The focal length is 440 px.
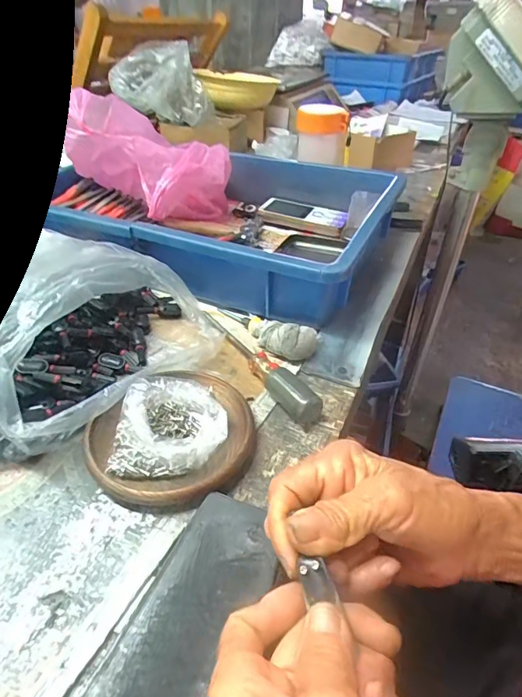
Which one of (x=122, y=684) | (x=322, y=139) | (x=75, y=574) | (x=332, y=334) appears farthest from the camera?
(x=322, y=139)

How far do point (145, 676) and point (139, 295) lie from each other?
1.075 ft

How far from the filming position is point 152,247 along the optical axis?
439mm

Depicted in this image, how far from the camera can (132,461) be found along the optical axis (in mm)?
285

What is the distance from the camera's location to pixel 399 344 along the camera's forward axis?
47.89 inches

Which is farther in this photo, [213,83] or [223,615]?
[213,83]

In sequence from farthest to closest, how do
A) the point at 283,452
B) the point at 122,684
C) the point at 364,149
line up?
1. the point at 364,149
2. the point at 283,452
3. the point at 122,684

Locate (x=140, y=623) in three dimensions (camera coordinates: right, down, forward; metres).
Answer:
(-0.059, 0.135, 0.216)

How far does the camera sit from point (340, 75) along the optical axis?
135.7 cm

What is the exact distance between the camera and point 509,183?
205.0 centimetres

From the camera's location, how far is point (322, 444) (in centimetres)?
32.4

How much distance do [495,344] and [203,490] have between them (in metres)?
1.48

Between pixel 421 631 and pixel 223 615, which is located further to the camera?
pixel 421 631

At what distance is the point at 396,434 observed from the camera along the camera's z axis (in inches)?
42.68

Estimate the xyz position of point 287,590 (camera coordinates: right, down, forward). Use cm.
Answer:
(1.2, 11.0, 19.9)

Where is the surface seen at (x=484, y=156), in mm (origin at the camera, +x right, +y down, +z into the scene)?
(362, -310, 710)

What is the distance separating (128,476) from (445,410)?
995mm

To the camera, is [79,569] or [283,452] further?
[283,452]

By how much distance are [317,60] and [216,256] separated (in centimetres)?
128.3

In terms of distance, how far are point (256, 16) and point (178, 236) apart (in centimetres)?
120.7

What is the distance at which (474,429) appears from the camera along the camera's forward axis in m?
1.06

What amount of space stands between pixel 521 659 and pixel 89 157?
1.979 feet

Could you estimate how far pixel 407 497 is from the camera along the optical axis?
0.20 metres
